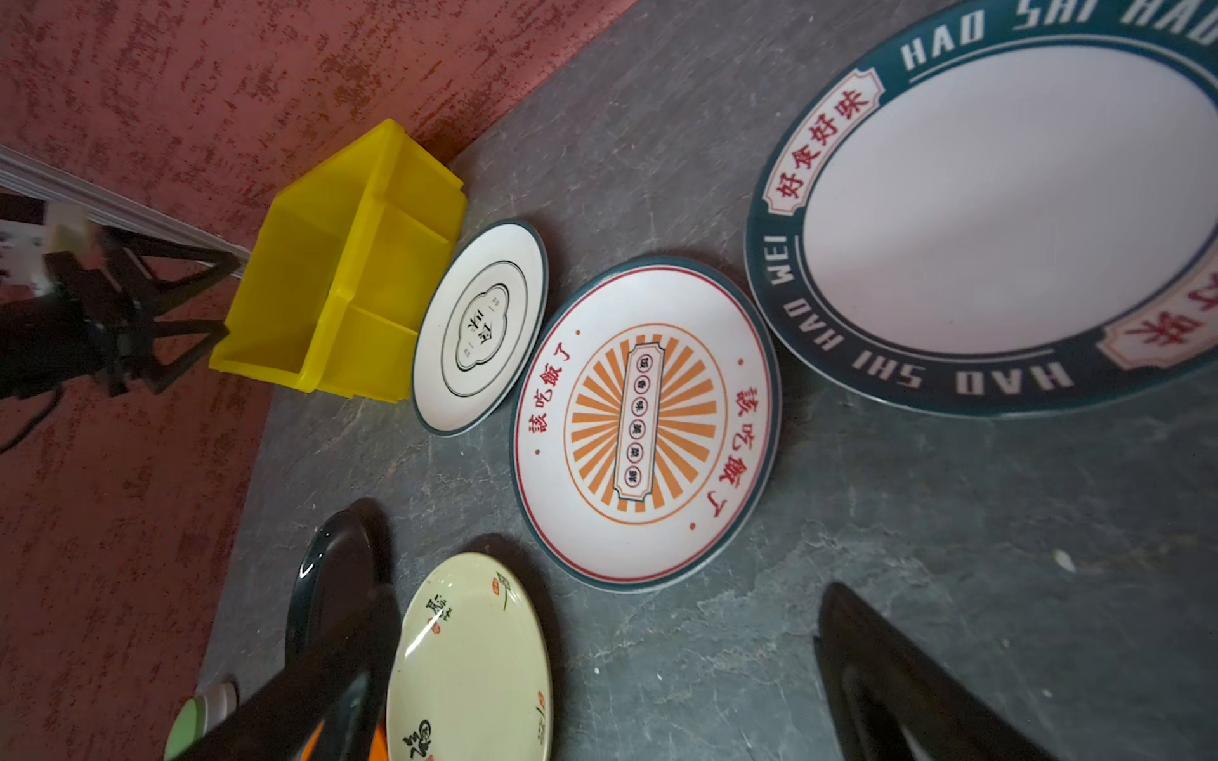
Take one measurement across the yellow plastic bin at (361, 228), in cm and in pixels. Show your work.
Physical size ≈ 24.0 cm
Opposite edges: (305, 391), (388, 120)
Apparent size = sqrt((388 - 305)^2 + (391 - 120)^2) = 283 px
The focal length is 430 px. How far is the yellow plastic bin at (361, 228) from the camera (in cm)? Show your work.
Distance from the camera = focal length * physical size / apparent size = 430 * 24.0 / 283 = 36.5 cm
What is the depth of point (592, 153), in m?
0.359
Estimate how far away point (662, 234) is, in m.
0.291
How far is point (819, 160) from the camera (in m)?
0.229
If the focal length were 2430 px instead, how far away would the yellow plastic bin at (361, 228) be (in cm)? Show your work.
Distance from the camera = focal length * physical size / apparent size = 2430 * 24.0 / 283 = 206.1 cm
